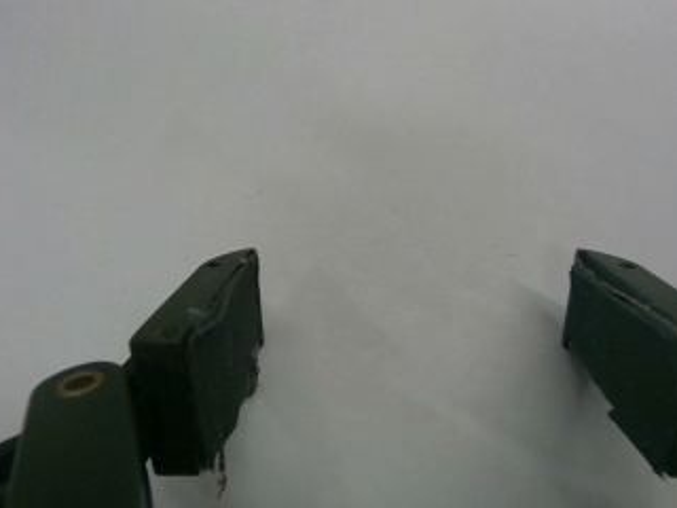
(1) How far back from the lens is the point at x=176, y=202? Answer in a sentence.
Solution: I'd say 0.129 m.
(2) is the point at x=362, y=426 further away than 0.04 m from cam
(Y/N)
Solution: Y
(3) what depth is the point at x=462, y=229 at
Tell me briefly.
Solution: About 0.120 m.
(4) distance camera the point at x=278, y=299
Answer in a sentence.
Solution: The depth is 0.114 m.
(5) Estimate the camera's range to the point at x=11, y=121. Answer in a sentence.
Solution: The depth is 0.148 m.
(6) If you measured from the camera, would the point at x=180, y=68 or the point at x=176, y=320 be closer? Answer in a sentence.
Solution: The point at x=176, y=320 is nearer.
(7) Find the real distance, not the image one, between the point at x=462, y=229 and the point at x=180, y=68. Answer in a sentence.
Solution: It's about 0.108 m.
